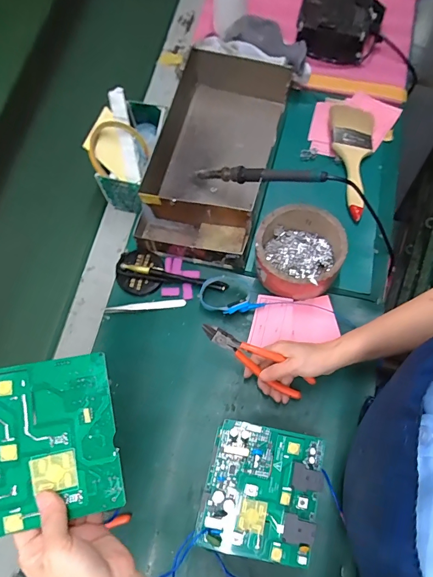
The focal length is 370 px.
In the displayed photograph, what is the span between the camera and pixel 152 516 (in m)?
0.407

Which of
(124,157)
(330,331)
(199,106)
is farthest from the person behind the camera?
(199,106)

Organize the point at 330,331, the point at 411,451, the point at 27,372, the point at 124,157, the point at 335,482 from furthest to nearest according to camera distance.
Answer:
the point at 124,157
the point at 330,331
the point at 335,482
the point at 27,372
the point at 411,451

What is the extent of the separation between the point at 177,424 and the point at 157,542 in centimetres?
14.3

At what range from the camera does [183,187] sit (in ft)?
2.049

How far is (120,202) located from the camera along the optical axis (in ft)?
1.966

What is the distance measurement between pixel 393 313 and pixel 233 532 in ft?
0.973

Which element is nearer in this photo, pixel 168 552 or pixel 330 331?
pixel 168 552

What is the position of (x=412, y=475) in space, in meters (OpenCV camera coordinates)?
(0.118, 0.113, 0.190)

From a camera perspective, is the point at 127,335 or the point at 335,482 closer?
the point at 335,482

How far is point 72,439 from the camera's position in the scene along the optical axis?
29.2cm

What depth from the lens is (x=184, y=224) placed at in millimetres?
580

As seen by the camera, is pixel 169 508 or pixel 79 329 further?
pixel 79 329

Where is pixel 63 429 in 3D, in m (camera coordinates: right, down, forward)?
(-0.124, 0.121, 0.295)

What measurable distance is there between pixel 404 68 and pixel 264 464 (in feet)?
2.381

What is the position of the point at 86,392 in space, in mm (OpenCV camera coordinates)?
(-109, 95, 312)

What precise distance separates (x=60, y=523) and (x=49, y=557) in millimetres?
23

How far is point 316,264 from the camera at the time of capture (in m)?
0.542

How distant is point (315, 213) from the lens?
53.7 centimetres

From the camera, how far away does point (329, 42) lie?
27.95 inches

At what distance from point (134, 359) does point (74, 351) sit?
0.268 ft

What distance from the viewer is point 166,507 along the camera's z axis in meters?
0.411

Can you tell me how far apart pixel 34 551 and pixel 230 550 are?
0.180 meters
